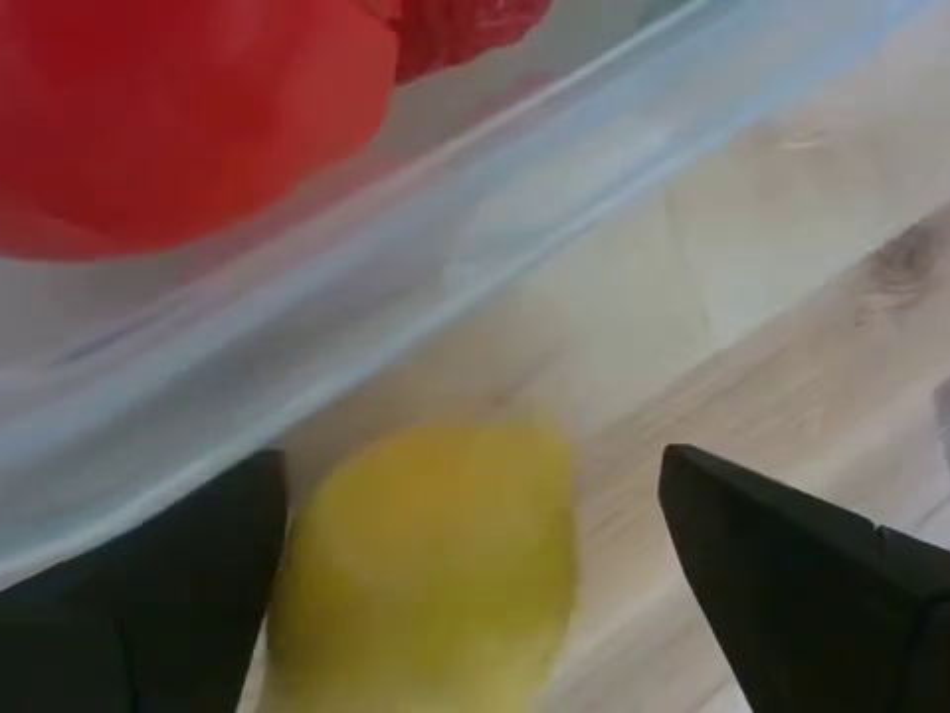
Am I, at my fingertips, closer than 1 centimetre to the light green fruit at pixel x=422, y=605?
no
